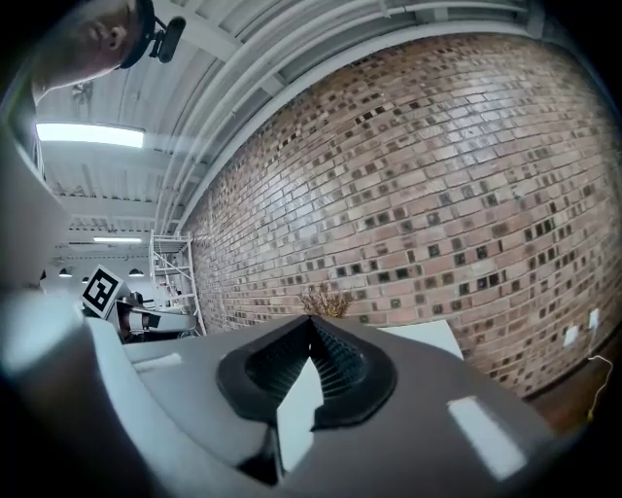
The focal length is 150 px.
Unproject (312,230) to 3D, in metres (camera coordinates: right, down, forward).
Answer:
(0.000, -0.082, 0.770)

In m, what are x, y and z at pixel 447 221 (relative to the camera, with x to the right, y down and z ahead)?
(0.520, -0.093, 0.445)

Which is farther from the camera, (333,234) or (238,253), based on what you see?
(238,253)

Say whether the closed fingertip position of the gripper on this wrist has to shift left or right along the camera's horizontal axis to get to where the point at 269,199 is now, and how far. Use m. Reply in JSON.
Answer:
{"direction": "left", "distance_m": 0.282}

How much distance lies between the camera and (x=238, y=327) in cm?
121.1

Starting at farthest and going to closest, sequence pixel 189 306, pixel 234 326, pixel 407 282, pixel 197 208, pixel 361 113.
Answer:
pixel 189 306 > pixel 197 208 > pixel 234 326 > pixel 361 113 > pixel 407 282

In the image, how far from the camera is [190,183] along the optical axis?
2.043 m

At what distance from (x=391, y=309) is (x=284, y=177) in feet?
3.073

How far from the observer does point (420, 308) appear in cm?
49.6

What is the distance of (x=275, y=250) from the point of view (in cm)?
91.7

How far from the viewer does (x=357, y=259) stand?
2.119ft

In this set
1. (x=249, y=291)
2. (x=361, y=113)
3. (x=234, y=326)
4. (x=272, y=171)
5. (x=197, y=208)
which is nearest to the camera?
(x=361, y=113)

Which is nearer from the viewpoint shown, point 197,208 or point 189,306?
point 197,208

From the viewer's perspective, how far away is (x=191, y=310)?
2.117m

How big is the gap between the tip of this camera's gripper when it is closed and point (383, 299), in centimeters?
59.6

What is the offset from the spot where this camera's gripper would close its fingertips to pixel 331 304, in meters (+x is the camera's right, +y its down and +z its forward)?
(0.085, 0.184, 0.454)

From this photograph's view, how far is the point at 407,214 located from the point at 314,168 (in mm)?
535

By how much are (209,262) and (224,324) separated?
736 mm

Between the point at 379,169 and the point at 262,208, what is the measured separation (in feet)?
2.516

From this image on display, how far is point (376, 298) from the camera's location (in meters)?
0.596

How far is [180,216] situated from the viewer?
8.461 feet

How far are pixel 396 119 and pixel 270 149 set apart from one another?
2.777ft

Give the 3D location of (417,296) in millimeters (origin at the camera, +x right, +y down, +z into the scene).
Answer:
(426, 206, 506)

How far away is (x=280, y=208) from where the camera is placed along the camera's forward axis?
2.938 ft

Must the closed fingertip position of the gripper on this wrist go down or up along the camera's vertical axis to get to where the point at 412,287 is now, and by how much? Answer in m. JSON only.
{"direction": "down", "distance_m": 0.117}

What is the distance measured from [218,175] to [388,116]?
1.740m

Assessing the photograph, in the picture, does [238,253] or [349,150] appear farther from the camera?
[238,253]
